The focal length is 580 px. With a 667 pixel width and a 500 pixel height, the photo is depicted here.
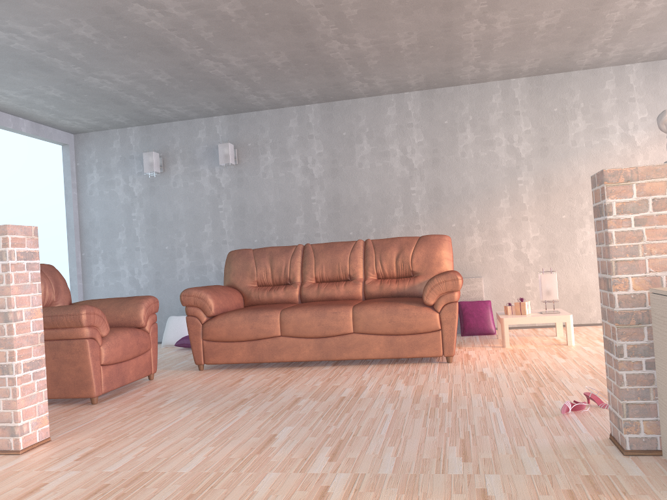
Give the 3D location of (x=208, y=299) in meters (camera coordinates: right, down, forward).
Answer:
(-0.98, 0.38, 4.50)

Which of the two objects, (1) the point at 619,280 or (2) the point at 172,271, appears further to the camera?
(2) the point at 172,271

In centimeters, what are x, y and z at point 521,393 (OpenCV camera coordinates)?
(102, 78, 313)

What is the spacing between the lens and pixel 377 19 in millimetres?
4086

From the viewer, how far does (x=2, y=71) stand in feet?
15.0

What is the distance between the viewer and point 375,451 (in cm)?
235

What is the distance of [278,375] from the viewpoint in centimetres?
410

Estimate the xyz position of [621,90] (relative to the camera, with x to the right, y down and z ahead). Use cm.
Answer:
(275, -153, 552)

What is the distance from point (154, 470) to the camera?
2.31 meters

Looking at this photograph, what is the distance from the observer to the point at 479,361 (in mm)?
4129

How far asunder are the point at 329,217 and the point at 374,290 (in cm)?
149

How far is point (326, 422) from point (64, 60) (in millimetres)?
3469

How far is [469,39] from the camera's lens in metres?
4.58

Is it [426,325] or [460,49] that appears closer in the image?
[426,325]

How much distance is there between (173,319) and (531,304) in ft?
12.2

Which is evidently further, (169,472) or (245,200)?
(245,200)

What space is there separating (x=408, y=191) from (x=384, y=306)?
2015 mm

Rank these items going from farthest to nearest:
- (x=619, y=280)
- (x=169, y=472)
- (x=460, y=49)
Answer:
(x=460, y=49) > (x=169, y=472) > (x=619, y=280)

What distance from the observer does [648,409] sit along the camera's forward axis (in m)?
2.10

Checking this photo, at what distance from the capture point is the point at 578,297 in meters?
5.58

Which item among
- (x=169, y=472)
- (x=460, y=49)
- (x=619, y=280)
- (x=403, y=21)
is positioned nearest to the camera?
(x=619, y=280)

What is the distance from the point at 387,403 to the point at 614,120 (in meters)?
3.98

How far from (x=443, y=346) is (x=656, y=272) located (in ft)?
7.07
